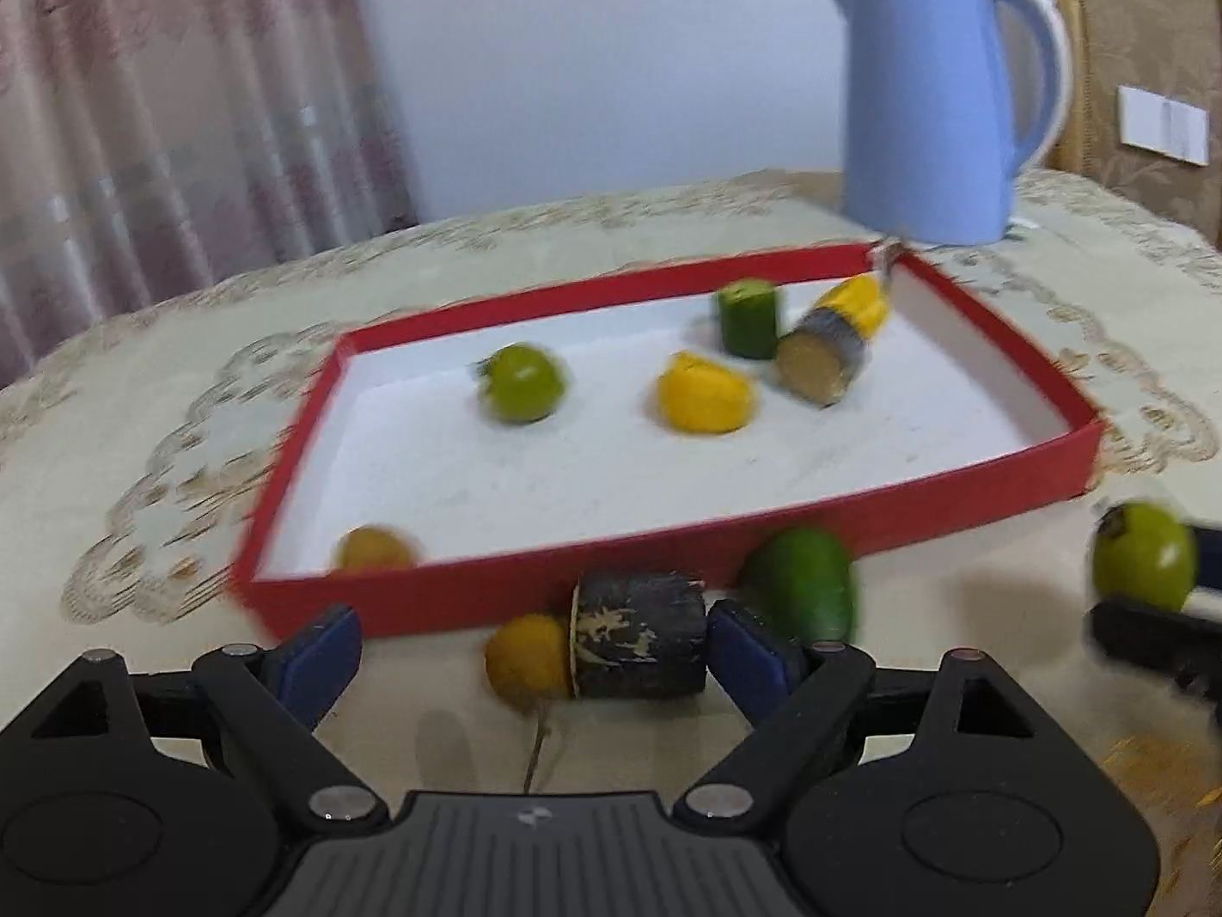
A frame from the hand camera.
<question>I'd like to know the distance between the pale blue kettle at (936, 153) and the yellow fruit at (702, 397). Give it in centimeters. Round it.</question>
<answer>33 cm.</answer>
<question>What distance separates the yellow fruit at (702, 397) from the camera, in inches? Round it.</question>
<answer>10 in.</answer>
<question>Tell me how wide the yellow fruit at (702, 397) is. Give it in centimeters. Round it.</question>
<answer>4 cm.</answer>
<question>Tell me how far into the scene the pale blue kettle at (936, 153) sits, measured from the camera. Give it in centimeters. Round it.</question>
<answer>37 cm.</answer>
